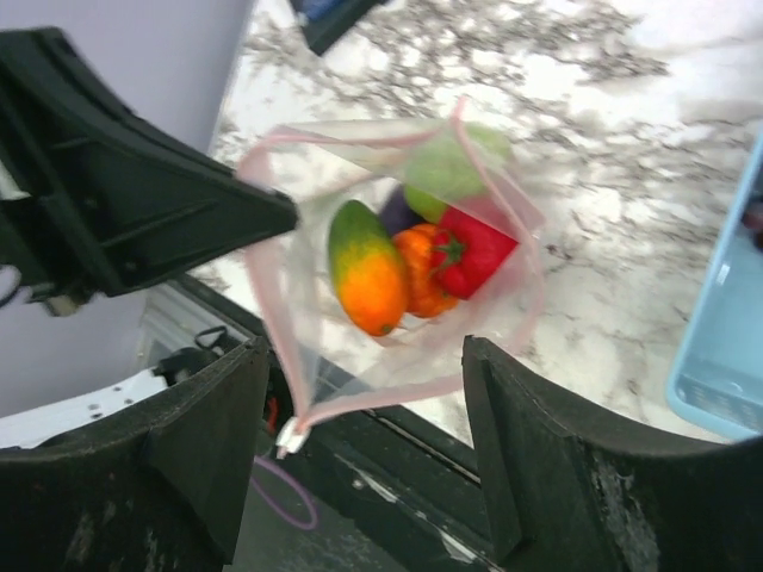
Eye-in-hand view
Measured along the approach axis, the fingertips are short of the orange pumpkin seen at (427, 298) by sixteen centimetres.
Distance from the claw tips to the purple eggplant seen at (396, 215) is estimated at thirty-two centimetres.
The arm's lateral step to align the jaws with the orange pumpkin seen at (427, 298) is four centimetres to the right.
